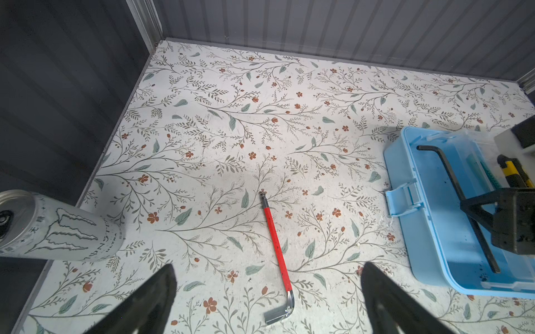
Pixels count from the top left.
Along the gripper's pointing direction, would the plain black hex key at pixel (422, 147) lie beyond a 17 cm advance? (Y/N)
Y.

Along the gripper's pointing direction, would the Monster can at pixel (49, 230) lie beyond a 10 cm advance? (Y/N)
N.

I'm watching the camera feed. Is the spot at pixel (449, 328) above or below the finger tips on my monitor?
Below.

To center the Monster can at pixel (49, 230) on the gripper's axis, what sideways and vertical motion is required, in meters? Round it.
Left 0.22 m / down 0.05 m.

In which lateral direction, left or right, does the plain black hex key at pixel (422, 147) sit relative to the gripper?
Right.

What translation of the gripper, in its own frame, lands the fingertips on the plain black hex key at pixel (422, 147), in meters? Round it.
Right 0.33 m / down 0.05 m / forward 0.30 m.

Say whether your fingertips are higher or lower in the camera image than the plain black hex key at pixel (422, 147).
Lower.

